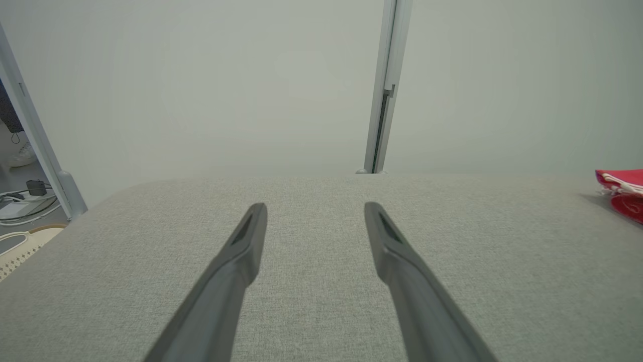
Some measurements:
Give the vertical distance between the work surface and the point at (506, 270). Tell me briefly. Measured up from the work surface, the point at (506, 270) is at 0.0 cm.
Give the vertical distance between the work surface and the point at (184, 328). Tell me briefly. Relative to the work surface, the height of the point at (184, 328) is 14.3 cm.
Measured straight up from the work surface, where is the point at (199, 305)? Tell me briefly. Measured up from the work surface, the point at (199, 305) is at 14.3 cm.
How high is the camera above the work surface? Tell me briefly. The camera is 19.6 cm above the work surface.
